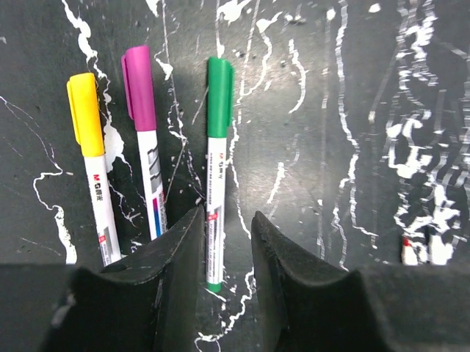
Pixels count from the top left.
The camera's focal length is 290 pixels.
1. Suppose the yellow-capped pen seen at [81, 84] were carried across to the other side of the gripper. Would the gripper then be to the right of it, as the camera sees it?
A. yes
B. no
B
2. If the wrist camera were aimed at the green cap seen at [221, 70], which way should it pan to aim at the yellow-capped pen seen at [81, 84], left or right?
A. left
B. right
A
3. After mirroring the image horizontally, which of the two has the larger x coordinate, the purple-capped pen seen at [136, 59] or the green cap seen at [221, 70]?
A. the green cap
B. the purple-capped pen
B
4. The purple-capped pen seen at [136, 59] lands on which side, left or right, if the image is flipped side-to-side?
A. left
B. right
B
